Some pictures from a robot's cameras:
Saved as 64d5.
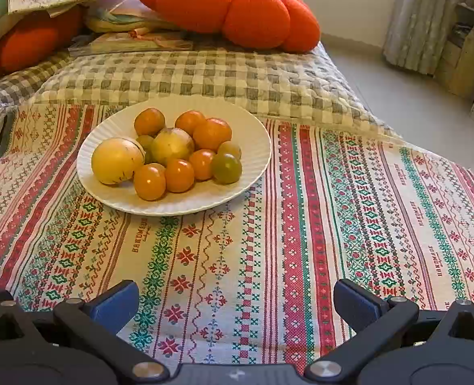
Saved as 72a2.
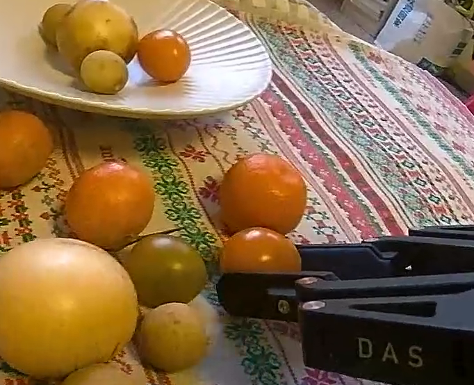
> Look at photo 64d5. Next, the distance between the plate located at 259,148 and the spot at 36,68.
51.4 cm.
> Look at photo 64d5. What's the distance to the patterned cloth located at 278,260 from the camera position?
27.8 cm.
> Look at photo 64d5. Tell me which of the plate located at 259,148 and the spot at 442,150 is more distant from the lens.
The spot at 442,150.
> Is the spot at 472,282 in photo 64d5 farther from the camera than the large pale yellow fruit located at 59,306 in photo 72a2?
Yep.
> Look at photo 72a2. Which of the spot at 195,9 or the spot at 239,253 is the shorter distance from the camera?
The spot at 239,253.
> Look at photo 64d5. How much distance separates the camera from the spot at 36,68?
48.5 cm.
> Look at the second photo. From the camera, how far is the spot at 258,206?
24.5 cm.
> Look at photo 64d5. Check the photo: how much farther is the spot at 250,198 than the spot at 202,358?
12.4 cm.
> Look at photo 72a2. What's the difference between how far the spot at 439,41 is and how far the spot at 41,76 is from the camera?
147.9 cm.
